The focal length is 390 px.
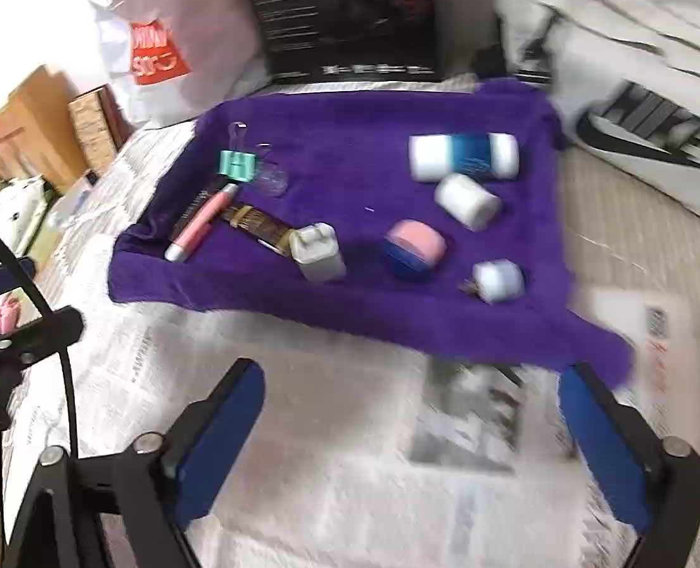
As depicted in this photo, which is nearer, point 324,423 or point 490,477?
point 490,477

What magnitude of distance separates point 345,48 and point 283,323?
307 millimetres

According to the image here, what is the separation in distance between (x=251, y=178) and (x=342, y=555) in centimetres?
30.3

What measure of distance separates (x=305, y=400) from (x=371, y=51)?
354 millimetres

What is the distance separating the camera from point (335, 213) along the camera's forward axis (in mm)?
297

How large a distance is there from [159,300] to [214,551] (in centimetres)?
20.1

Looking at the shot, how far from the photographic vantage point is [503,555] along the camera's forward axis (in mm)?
155

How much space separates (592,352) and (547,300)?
1.53 inches

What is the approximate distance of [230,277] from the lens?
9.77 inches

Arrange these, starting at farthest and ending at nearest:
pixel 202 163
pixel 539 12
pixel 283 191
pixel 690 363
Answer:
pixel 202 163
pixel 283 191
pixel 539 12
pixel 690 363

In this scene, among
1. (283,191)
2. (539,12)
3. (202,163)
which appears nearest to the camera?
(539,12)

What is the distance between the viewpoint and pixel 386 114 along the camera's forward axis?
1.073 feet

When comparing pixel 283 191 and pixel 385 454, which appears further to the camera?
pixel 283 191

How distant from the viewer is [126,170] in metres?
0.432

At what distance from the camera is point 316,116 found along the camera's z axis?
349 mm

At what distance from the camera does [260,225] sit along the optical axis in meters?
0.296

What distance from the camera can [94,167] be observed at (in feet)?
2.558

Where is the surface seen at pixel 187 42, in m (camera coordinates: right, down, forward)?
(-0.186, -0.249, 0.329)

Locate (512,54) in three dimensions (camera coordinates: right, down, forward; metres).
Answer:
(0.136, -0.201, 0.272)

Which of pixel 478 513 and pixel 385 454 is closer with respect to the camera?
pixel 478 513

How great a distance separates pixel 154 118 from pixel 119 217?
0.157 metres

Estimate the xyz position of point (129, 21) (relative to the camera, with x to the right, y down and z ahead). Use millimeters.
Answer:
(-273, -289, 317)

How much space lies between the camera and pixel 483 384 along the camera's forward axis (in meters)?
0.210
